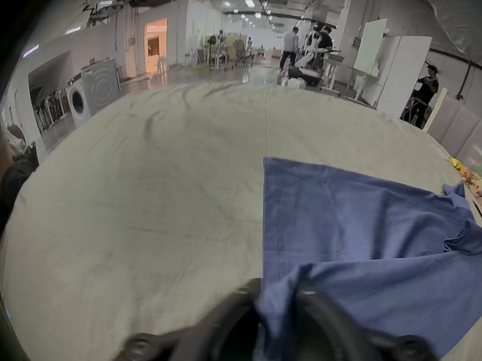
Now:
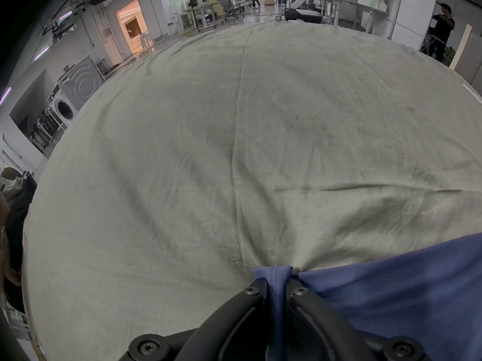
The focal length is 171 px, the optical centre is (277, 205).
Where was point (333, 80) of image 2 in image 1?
[322, 149]
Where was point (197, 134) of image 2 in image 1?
[243, 169]
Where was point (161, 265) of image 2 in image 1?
[222, 233]
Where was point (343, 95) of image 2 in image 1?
[327, 160]
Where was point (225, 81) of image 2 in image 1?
[255, 138]
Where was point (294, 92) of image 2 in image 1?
[299, 155]
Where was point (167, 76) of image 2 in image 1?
[206, 118]
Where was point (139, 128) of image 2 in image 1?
[193, 152]
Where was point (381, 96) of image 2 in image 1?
[351, 161]
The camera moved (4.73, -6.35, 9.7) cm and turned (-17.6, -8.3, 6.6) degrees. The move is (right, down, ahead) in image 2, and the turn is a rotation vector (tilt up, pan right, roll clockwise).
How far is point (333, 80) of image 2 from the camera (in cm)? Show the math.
Same point in image 1: (322, 149)
Lens distortion: too large to triangulate
Estimated depth: about 17.6 cm
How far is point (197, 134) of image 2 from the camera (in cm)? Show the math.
Same point in image 1: (243, 169)
Lens distortion: too large to triangulate
Estimated depth: about 14.0 cm
